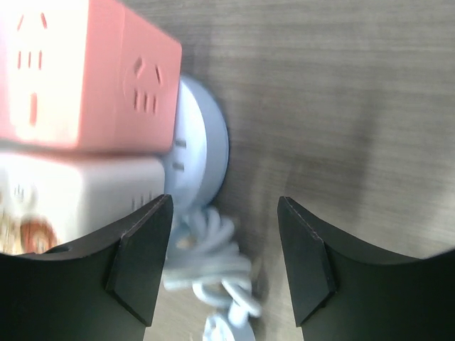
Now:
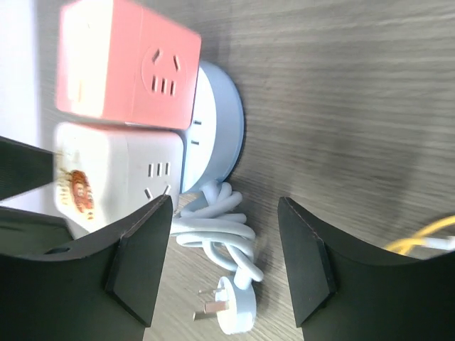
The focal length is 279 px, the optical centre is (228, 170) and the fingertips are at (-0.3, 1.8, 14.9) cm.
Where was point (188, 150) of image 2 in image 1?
[169, 178]
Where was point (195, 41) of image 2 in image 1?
[176, 50]
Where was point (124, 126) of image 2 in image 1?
[99, 152]
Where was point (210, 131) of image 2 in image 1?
[200, 151]
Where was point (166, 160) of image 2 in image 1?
[149, 190]
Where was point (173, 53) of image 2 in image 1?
[155, 63]
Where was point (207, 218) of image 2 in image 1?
[196, 253]
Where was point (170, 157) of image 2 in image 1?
[154, 186]
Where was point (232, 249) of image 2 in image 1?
[227, 283]
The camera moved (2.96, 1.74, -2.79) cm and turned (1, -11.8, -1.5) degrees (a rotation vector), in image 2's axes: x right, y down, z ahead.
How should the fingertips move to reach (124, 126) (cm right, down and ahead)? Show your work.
In image 1: (99, 152)
Lens distortion: small
With the camera's turn undone = (99, 152) rotated by (-1, 11.8, 1.5) degrees = (164, 156)
Parallax in x = 164 - 124 = 40 px
Pixels from centre = 164 - 228 = -64 px
Depth = (focal length * move right - pixels from centre * move ahead) / parallax = (279 * 2.96 - (-64) * (-2.79)) / 40 = (825.84 - 178.56) / 40 = 647.28 / 40 = 16.2 cm
Right of the camera = (x - centre x) * depth / focal length = (124 - 228) * 16.2 / 279 = -6.0 cm
Down from the camera = (y - centre y) * depth / focal length = (126 - 170) * 16.2 / 279 = -2.6 cm
Offset = (right, down, depth) - fingertips = (-6.0, -2.6, 16.2) - (-0.3, 1.8, 14.9) = (-5.7, -4.4, 1.3) cm
Between the fingers? no
